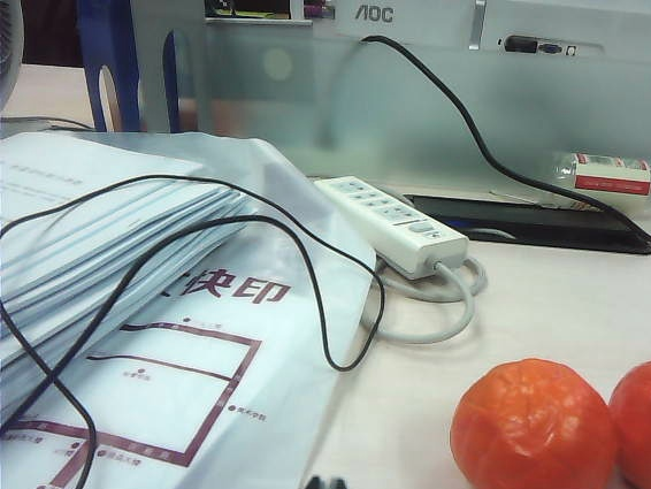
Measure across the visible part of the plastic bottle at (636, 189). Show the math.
True size ≈ 5.9 cm
Opposite edges: (634, 213), (639, 160)
Size in the image = sqrt((639 - 634)^2 + (213 - 160)^2) = 53 px
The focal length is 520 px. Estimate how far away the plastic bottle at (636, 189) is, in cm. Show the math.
Depth = focal length * true size / size in the image = 520 * 5.9 / 53 = 57.9 cm
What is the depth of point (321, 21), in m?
0.852
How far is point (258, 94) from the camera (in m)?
0.630
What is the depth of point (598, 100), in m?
0.608
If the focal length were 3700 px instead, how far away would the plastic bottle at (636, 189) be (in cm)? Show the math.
Depth = focal length * true size / size in the image = 3700 * 5.9 / 53 = 411.9 cm
